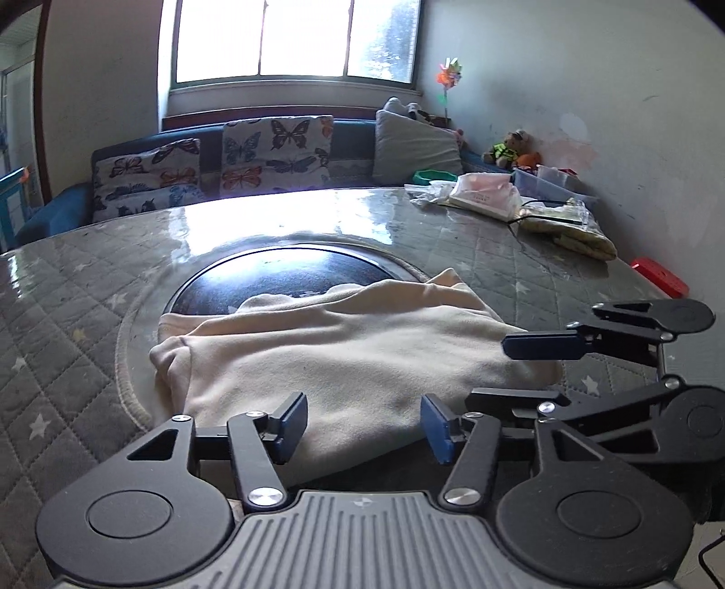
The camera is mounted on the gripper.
Operator: the depth at the pink packet at <485, 195>?
A: 55.1cm B: 39.2cm
Robot: A
Operator: What's the distance to point <288, 369> from the camera position?
A: 63.3cm B: 110.8cm C: 20.7cm D: 36.2cm
Robot: C
Operator: Where along the depth axis is the dark round plate at <281, 277>, counting from the camera?
A: 33.9cm B: 7.5cm C: 3.5cm D: 15.9cm
Robot: A
Operator: what is distance of point <497, 280> to the camera
A: 17.2cm B: 3.7cm C: 8.0cm D: 36.8cm
Robot: D
Operator: Along the viewing direction, how far away is point <213, 55>?
A: 304.2cm B: 517.7cm C: 105.1cm D: 178.8cm
Robot: D
Operator: How much extra distance from the camera does point <623, 224> have compared with point <460, 330>?
A: 105.1cm B: 50.0cm
Robot: A
